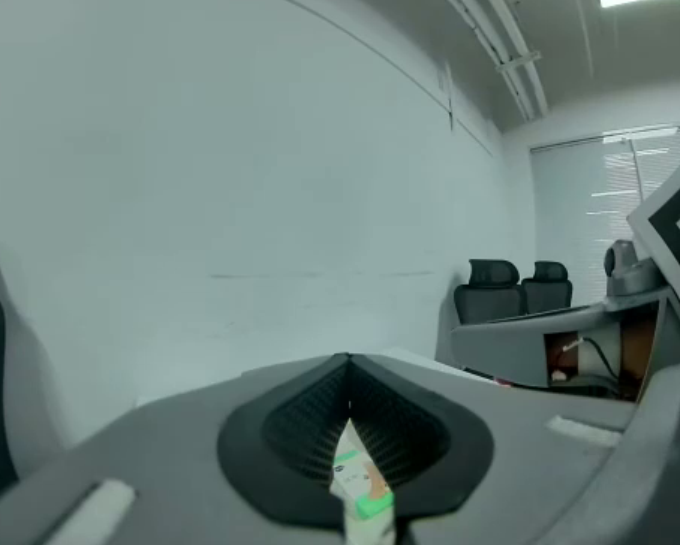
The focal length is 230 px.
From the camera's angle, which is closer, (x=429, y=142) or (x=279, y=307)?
(x=279, y=307)

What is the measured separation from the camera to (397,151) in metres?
0.956

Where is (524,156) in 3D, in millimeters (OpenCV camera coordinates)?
(2151, -1298, 1940)

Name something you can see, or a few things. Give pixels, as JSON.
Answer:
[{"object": "package", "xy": [360, 481]}]

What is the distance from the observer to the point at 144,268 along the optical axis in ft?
1.508

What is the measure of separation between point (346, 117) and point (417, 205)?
0.545 m

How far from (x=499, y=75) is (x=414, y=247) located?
2.980 m

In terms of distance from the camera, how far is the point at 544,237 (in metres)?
1.915

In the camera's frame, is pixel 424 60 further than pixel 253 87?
Yes

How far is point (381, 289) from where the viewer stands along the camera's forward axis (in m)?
0.943

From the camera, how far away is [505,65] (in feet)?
3.738

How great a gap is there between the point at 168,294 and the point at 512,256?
115.20 inches

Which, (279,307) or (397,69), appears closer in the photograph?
(279,307)

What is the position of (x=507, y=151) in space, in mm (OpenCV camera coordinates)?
(2032, -1422, 2102)

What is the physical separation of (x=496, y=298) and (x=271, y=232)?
1298mm

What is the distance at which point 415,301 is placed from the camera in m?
1.097

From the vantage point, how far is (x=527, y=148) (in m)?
1.898

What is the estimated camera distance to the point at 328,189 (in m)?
0.753
